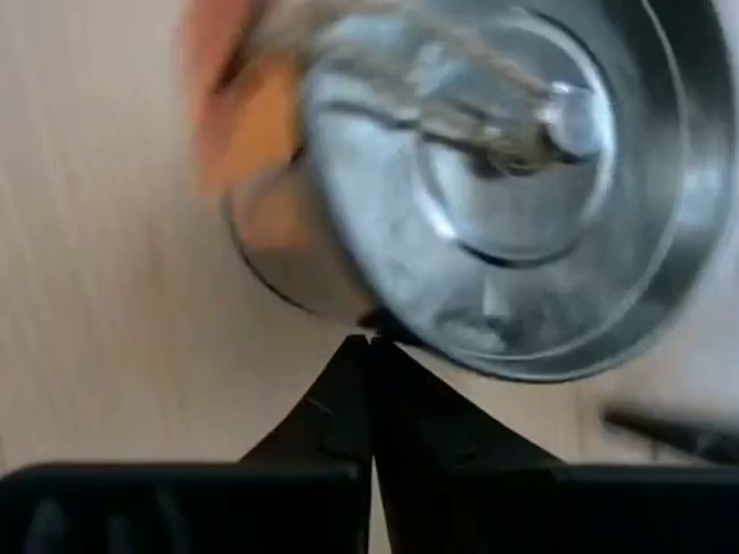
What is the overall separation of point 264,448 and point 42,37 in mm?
128

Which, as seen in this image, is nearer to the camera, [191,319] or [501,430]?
[501,430]

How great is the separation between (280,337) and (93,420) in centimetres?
5.7

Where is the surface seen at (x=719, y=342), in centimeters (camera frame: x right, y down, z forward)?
(14.4, 2.7, 22.0)

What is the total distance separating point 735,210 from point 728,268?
0.081 feet

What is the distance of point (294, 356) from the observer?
0.152 meters

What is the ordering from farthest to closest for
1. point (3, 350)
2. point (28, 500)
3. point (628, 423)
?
point (628, 423), point (3, 350), point (28, 500)

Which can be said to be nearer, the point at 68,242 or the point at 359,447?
the point at 359,447

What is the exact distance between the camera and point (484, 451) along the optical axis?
63 mm

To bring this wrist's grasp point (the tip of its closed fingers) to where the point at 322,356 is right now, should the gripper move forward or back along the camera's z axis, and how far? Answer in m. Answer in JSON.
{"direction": "forward", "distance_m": 0.046}

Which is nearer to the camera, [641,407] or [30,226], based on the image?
[30,226]

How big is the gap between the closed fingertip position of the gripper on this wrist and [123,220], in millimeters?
80

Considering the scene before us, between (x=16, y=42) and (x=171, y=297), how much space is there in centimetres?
7.8

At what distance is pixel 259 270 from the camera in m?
0.147

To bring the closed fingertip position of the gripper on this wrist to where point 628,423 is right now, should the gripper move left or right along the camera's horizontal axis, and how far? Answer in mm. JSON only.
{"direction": "right", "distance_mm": 99}

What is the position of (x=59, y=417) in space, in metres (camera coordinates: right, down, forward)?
(-0.084, 0.038, 0.128)

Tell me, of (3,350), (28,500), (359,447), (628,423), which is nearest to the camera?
(28,500)

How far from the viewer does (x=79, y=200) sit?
12.8cm

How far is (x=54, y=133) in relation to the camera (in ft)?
0.412

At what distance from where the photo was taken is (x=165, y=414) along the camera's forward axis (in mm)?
138

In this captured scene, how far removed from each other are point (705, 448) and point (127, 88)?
251 millimetres

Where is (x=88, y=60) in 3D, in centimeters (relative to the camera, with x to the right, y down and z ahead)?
(-7.6, -5.9, 12.8)

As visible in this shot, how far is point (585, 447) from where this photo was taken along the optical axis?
7.67 inches

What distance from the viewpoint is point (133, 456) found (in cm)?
13.5

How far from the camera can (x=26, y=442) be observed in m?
0.125

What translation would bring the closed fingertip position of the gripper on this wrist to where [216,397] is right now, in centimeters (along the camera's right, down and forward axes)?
(-4.6, 1.7, 3.4)

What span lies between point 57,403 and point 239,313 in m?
0.054
